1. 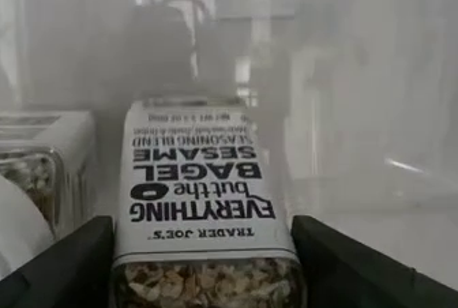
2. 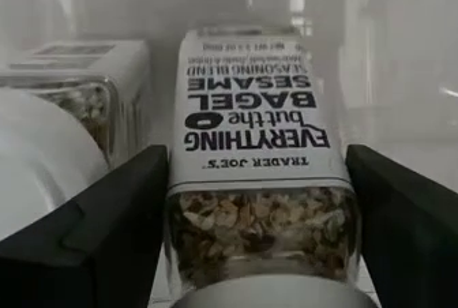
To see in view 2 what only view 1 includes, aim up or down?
up

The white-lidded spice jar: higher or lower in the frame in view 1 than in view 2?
lower

